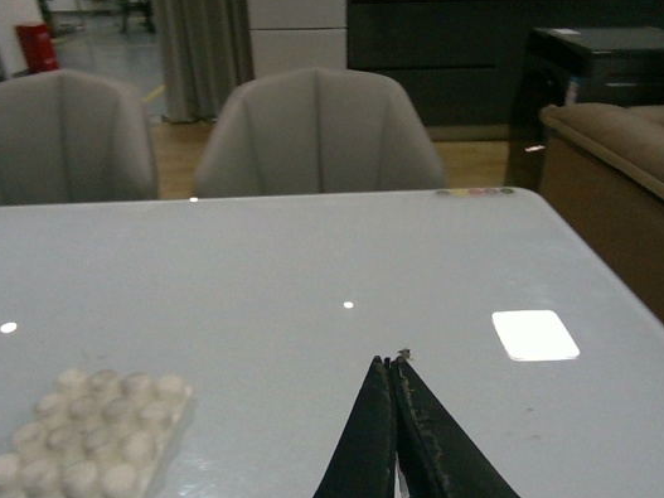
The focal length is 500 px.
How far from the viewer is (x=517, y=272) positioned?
0.66 metres

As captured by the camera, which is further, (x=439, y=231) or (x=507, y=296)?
(x=439, y=231)

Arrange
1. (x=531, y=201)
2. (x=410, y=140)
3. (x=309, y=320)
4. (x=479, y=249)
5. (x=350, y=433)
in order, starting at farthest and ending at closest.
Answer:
(x=410, y=140)
(x=531, y=201)
(x=479, y=249)
(x=309, y=320)
(x=350, y=433)

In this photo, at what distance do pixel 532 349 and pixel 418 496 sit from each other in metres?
0.50

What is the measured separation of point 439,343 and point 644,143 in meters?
1.08

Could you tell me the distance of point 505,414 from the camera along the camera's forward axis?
0.46 metres

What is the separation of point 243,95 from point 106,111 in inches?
10.56

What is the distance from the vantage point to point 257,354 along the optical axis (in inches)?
20.95

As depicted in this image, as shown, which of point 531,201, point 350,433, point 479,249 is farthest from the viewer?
point 531,201

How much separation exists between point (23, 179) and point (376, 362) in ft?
3.68

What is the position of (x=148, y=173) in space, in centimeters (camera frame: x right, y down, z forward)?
(-34.6, -14.2, 94.2)

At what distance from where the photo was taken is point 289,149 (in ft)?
3.33

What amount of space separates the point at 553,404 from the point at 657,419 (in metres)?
0.09

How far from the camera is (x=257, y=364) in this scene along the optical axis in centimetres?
51.8

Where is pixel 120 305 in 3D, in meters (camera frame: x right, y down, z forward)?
(-0.260, 0.070, 0.612)

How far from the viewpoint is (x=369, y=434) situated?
0.250ft

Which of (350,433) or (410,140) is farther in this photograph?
(410,140)

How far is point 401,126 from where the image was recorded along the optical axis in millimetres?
977

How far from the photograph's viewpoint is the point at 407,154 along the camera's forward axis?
38.16 inches

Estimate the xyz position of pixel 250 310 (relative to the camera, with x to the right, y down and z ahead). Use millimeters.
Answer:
(-98, 74, 601)

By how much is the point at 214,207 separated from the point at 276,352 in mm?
394

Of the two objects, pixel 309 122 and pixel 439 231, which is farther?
pixel 309 122

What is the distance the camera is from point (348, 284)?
0.65 meters
